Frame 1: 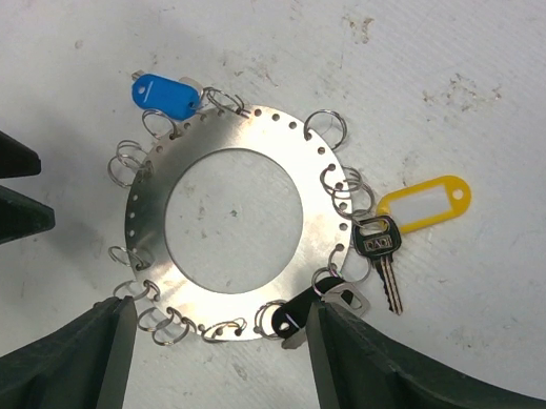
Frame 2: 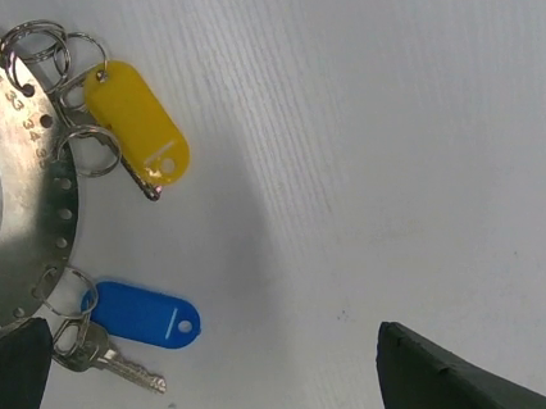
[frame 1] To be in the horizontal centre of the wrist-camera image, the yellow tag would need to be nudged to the left.
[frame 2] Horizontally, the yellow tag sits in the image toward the left.
